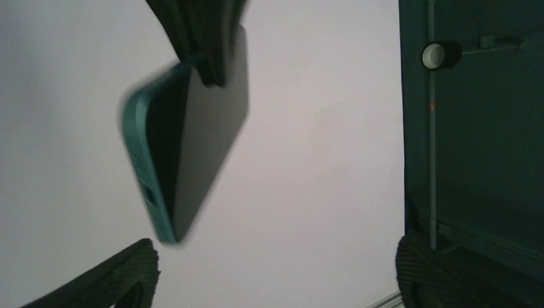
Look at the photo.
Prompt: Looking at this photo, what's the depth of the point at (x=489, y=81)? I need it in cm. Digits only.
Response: 208.4

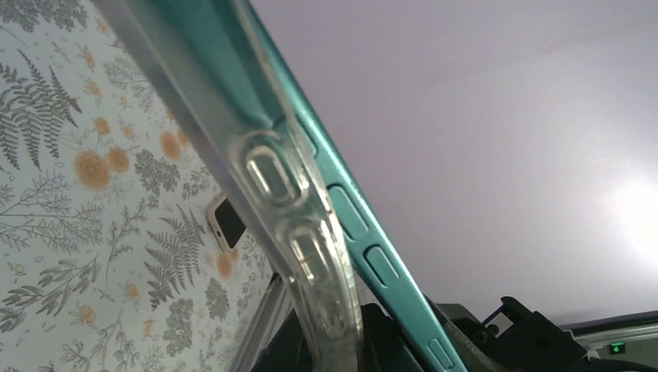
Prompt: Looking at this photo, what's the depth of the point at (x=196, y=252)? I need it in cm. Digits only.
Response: 50.7

